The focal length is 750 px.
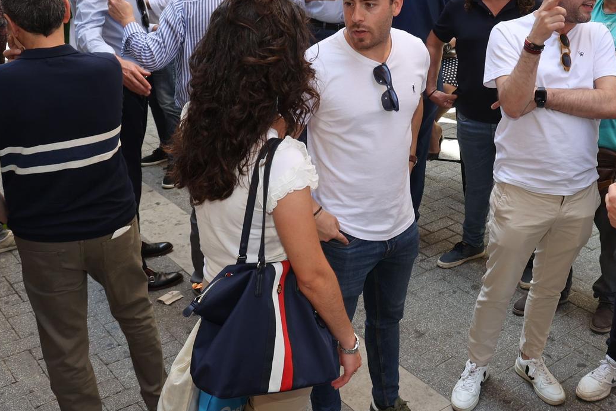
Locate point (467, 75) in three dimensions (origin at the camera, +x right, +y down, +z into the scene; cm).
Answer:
(97, -79, 445)

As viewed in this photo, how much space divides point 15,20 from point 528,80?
2.04 metres

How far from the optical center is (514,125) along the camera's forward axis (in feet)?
11.2

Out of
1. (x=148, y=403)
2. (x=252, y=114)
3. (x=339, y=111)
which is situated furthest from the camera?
(x=148, y=403)

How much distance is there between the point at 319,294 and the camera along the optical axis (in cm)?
241

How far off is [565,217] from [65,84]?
222 centimetres

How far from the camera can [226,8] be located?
239 centimetres

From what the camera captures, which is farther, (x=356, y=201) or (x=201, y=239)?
(x=356, y=201)

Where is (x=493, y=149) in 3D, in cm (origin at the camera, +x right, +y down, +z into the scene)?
(115, -34, 454)

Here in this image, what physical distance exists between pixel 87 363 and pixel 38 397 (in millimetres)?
778

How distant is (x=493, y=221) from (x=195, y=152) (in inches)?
68.9

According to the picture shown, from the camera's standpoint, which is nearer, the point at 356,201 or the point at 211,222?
the point at 211,222

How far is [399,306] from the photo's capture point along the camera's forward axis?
10.8 feet

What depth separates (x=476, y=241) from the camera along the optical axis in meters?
5.03

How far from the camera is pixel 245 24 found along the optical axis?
2.35 metres

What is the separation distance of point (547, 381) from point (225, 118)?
2331 mm

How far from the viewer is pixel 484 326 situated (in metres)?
3.64

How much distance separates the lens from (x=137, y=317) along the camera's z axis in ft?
11.2

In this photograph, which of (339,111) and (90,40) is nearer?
(339,111)

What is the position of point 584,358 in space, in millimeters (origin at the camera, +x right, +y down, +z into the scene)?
(1503, 838, 4016)

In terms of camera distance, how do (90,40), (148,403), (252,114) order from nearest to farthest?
(252,114)
(148,403)
(90,40)

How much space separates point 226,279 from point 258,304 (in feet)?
0.42

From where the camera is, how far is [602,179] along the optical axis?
3.78 meters
